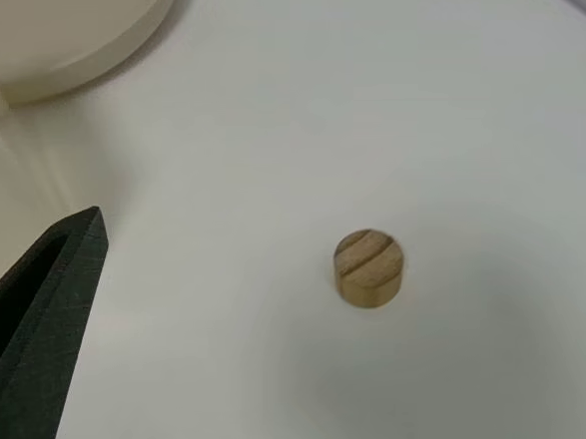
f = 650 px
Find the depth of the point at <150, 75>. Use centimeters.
40.7 centimeters
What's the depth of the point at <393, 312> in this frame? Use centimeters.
31.0 centimeters
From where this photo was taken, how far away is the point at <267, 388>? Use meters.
0.294 meters
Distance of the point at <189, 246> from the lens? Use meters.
0.339 meters
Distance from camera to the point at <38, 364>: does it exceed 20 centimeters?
No
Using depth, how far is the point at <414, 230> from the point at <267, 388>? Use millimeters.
111 millimeters
